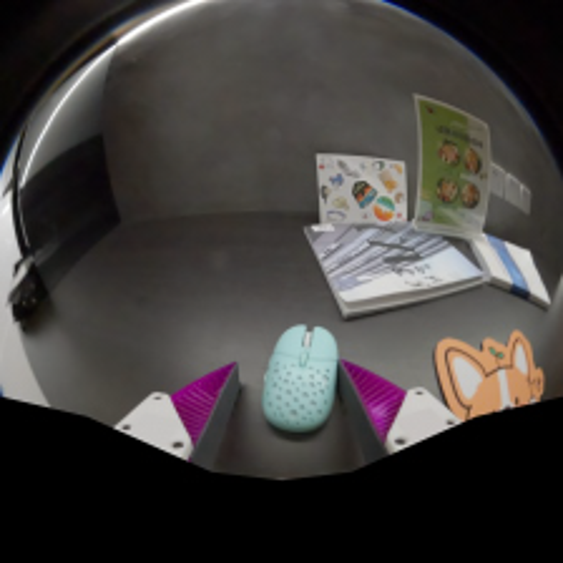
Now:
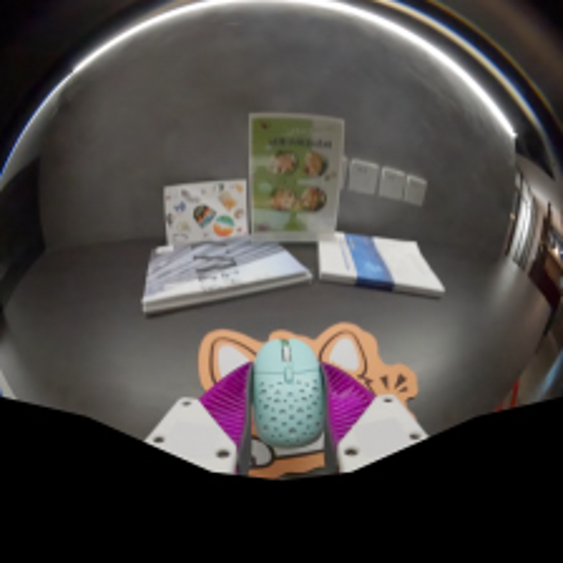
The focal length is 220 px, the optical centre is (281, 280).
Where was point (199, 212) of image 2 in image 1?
[359, 189]
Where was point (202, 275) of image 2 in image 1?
[395, 267]
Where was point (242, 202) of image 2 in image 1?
[402, 185]
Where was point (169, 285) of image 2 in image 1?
[363, 277]
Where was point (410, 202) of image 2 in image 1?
[522, 209]
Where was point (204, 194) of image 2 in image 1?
[364, 170]
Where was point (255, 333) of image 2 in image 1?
[471, 341]
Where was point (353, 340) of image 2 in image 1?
[522, 347]
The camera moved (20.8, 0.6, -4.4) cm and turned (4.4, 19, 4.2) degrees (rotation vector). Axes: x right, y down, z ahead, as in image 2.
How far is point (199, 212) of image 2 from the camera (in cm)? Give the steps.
Match in image 1: (359, 189)
Lens distortion: too large to triangulate
Estimated depth: about 50.1 cm
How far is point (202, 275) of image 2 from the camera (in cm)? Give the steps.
Match in image 1: (395, 267)
Lens distortion: too large to triangulate
Estimated depth: about 38.6 cm
